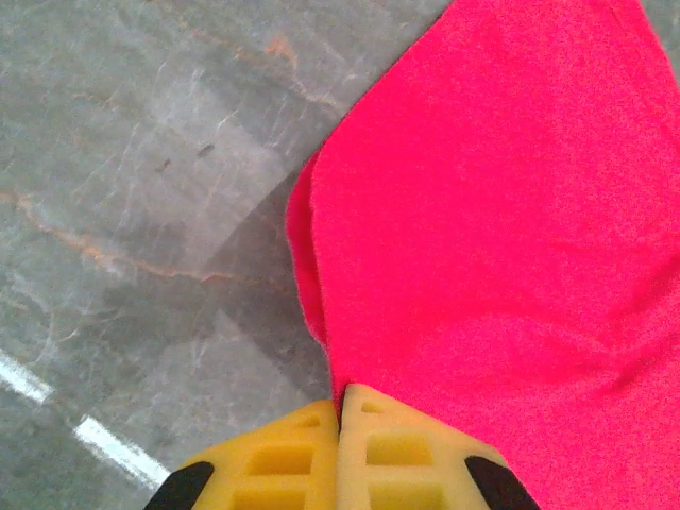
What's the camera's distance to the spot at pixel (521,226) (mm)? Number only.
298
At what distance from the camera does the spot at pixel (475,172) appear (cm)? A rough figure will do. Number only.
29
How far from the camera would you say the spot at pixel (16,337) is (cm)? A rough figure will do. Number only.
19
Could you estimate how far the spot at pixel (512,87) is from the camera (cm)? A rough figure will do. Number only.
30
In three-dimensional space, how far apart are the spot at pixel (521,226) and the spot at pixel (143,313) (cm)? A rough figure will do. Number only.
25
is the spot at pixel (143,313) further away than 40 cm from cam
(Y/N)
N
